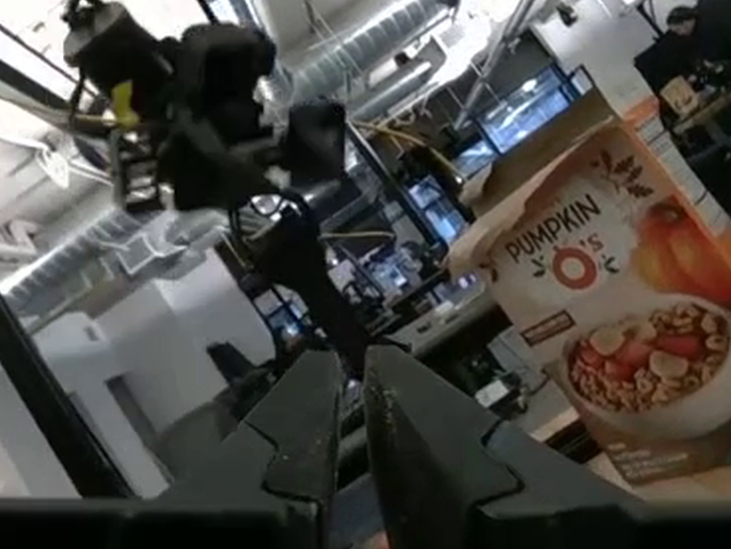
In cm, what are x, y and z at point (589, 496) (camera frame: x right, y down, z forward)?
(2.0, 2.0, 6.0)

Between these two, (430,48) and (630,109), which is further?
(430,48)

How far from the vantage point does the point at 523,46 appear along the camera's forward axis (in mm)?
5760

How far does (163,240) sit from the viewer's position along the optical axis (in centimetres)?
534.8

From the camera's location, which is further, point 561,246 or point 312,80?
point 312,80

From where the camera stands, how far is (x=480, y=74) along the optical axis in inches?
225.98

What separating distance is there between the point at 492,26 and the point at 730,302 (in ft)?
18.11

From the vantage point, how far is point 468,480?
0.214 ft

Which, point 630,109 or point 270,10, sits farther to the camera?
point 270,10

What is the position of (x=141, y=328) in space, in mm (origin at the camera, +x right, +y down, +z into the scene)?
(-1902, 453, 5265)

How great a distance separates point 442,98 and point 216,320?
277.2 cm

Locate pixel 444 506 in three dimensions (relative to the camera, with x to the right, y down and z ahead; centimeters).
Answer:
(0.8, 2.5, 7.2)

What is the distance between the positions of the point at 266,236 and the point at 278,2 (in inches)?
159.17

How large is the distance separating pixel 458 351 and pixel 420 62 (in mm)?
4807

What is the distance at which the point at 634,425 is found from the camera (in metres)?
0.65

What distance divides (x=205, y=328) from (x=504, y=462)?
543.9 cm

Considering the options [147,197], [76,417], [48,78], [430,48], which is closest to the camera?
[147,197]

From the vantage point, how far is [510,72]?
5743 millimetres

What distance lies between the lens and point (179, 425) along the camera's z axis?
2.29 meters

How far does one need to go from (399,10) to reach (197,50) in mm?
4870

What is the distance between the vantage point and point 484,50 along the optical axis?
5677mm

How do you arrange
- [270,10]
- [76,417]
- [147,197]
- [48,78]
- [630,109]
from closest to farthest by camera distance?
[147,197] < [630,109] < [76,417] < [48,78] < [270,10]

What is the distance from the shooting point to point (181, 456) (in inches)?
84.64
